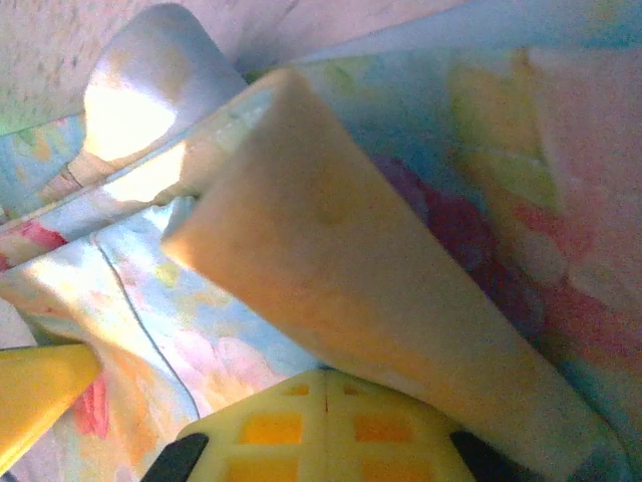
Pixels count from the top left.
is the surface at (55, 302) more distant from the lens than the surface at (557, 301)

yes

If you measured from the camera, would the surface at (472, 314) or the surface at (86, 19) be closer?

the surface at (472, 314)

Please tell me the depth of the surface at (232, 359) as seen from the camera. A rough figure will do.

102 mm

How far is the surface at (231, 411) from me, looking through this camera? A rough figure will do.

71 mm

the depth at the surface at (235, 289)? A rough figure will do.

62 mm

